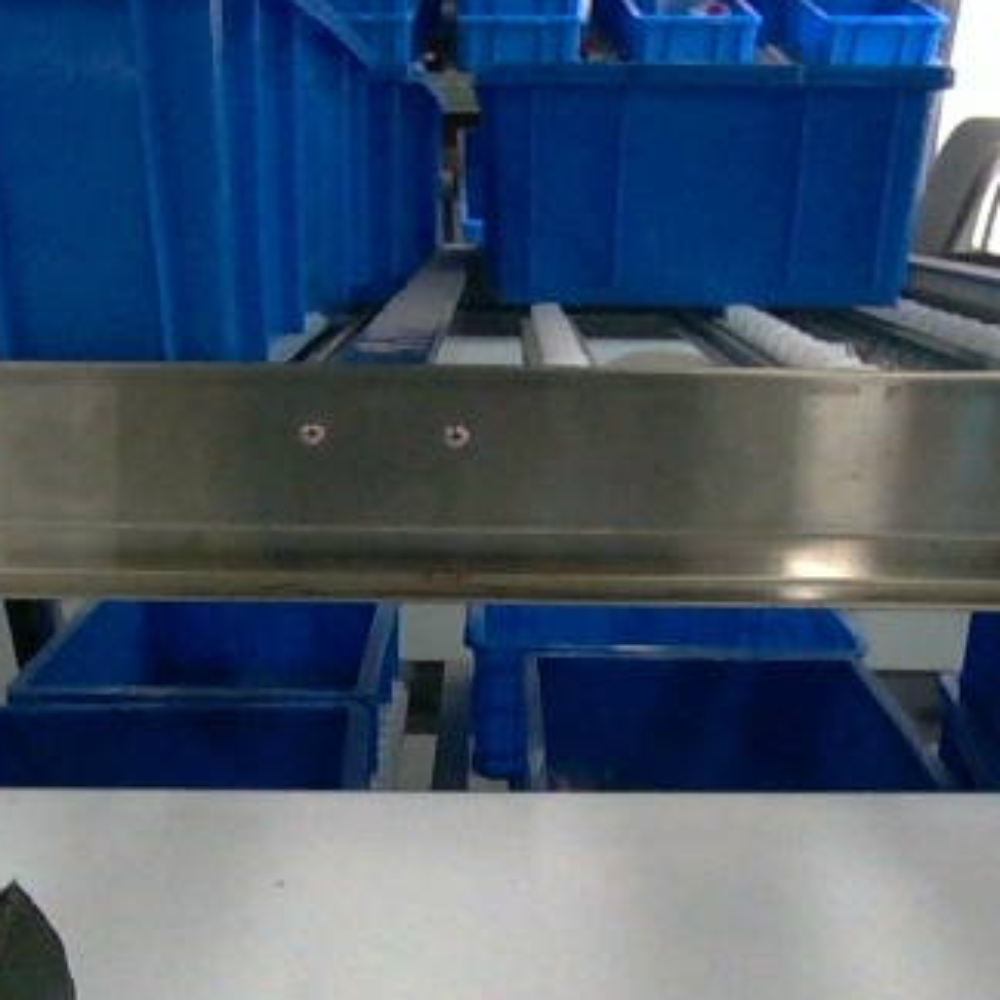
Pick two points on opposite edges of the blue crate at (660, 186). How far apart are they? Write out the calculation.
Physical span: about 31.9 cm
Opposite edges: (489, 186), (918, 186)
Apparent span = 918 - 489 = 429 px
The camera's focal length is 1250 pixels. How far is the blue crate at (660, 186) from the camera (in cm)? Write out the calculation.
Depth = focal length * physical span / apparent span = 1250 * 31.9 / 429 = 92.9 cm
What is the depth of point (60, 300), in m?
0.483
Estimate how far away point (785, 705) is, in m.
1.259
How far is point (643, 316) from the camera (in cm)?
96.6
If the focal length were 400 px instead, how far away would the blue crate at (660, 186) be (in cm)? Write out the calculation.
Depth = focal length * physical span / apparent span = 400 * 31.9 / 429 = 29.7 cm
